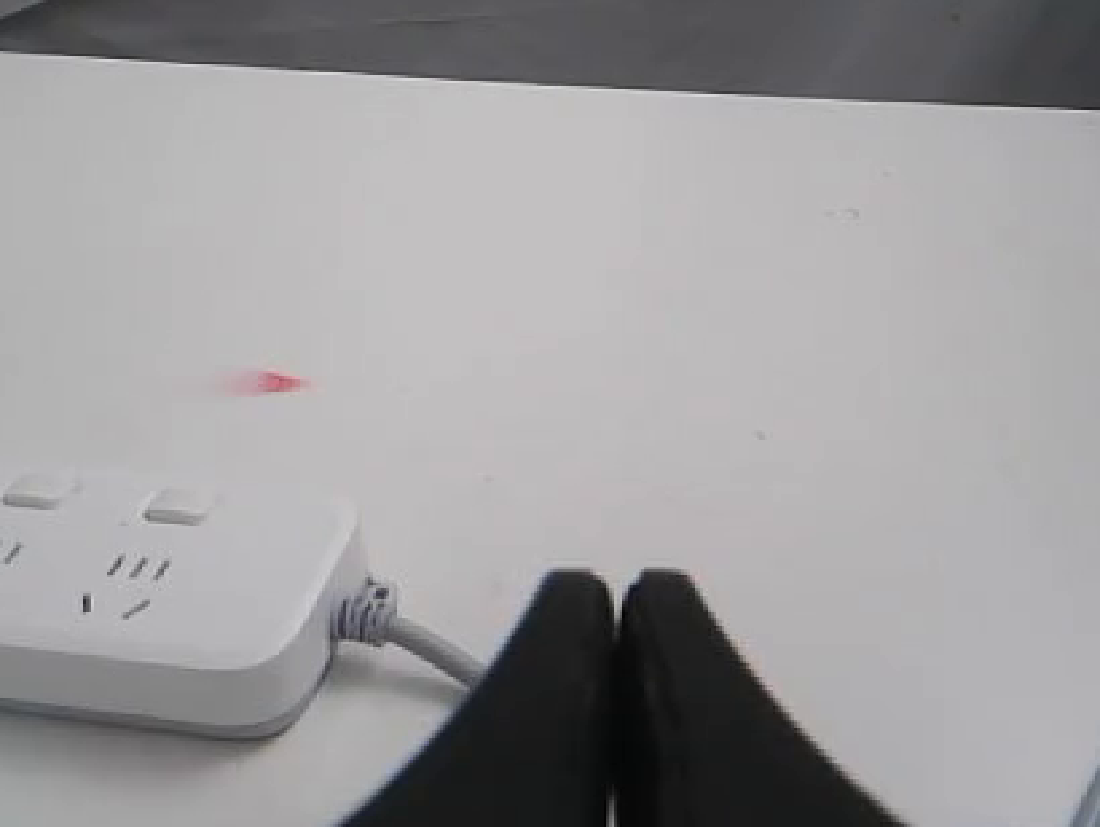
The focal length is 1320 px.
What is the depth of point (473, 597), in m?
0.38
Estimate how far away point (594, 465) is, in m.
0.43
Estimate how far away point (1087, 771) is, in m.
0.33
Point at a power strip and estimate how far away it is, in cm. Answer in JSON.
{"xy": [68, 592], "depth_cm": 34.2}
